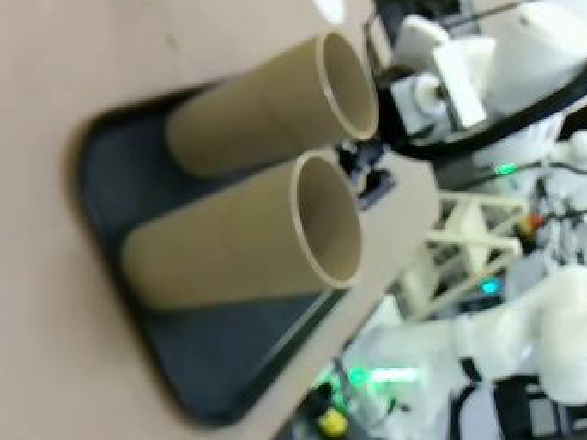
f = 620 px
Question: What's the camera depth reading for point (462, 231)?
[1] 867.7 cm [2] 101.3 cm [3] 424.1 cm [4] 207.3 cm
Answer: [4]

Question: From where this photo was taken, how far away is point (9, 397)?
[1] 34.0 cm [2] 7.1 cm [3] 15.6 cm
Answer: [1]

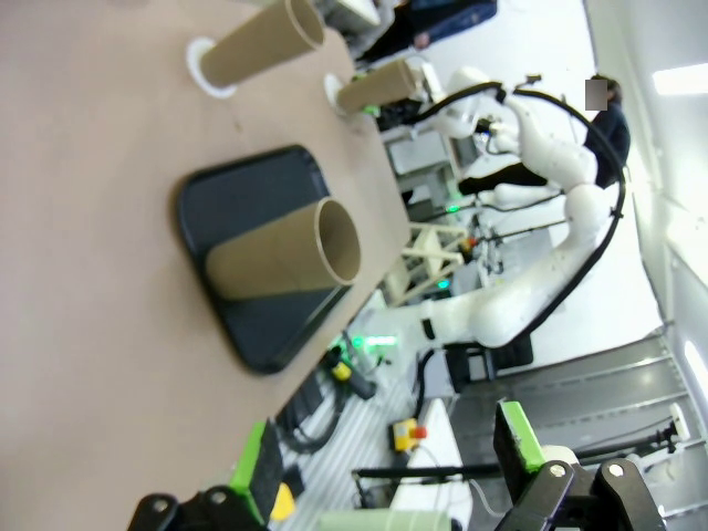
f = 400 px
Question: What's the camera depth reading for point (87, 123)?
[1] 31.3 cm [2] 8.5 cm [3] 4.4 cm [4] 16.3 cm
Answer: [1]

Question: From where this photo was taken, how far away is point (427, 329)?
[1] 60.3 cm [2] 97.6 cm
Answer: [2]

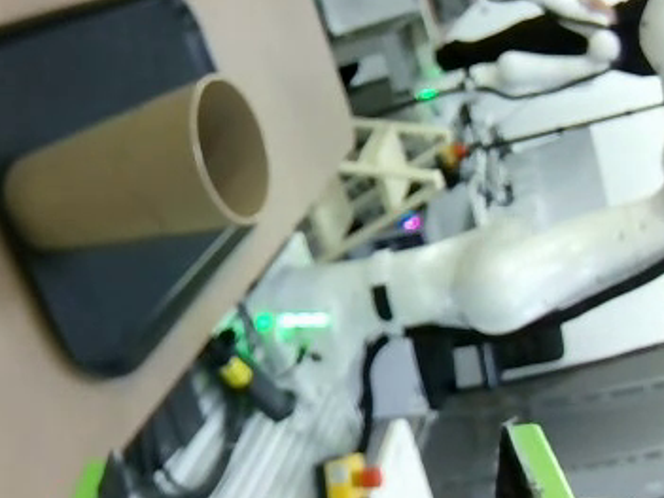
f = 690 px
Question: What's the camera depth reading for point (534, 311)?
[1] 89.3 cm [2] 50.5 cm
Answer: [1]

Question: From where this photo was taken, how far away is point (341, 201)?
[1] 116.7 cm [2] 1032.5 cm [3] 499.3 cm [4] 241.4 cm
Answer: [4]

